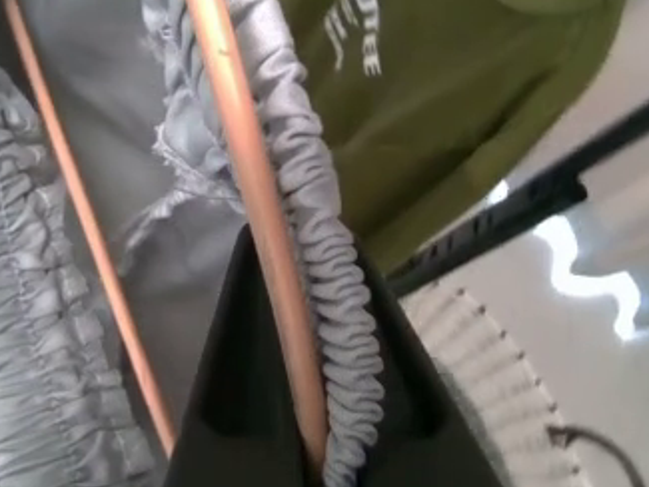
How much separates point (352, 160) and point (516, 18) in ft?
0.474

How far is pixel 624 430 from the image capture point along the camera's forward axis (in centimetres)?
151.9

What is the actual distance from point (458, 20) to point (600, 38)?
0.096 meters

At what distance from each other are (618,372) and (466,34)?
1402mm

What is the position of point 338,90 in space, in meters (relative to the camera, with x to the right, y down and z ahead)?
(0.010, -0.124, 0.528)

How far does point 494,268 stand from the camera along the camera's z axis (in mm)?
1521

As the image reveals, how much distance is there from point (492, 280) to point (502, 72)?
1.222m

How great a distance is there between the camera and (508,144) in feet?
1.115

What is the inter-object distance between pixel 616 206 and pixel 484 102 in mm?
1266

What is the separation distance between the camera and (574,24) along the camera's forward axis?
30.0 cm

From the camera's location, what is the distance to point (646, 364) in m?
1.610

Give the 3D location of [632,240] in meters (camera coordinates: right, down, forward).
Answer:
(0.657, -0.007, 1.478)

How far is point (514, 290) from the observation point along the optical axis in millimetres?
1526

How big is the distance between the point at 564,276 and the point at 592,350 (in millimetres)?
179

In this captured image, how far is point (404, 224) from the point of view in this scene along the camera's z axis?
0.419 m

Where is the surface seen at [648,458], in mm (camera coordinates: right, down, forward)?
(714, 478, 1519)

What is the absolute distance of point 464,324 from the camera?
90.2cm

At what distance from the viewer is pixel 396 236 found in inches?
16.78
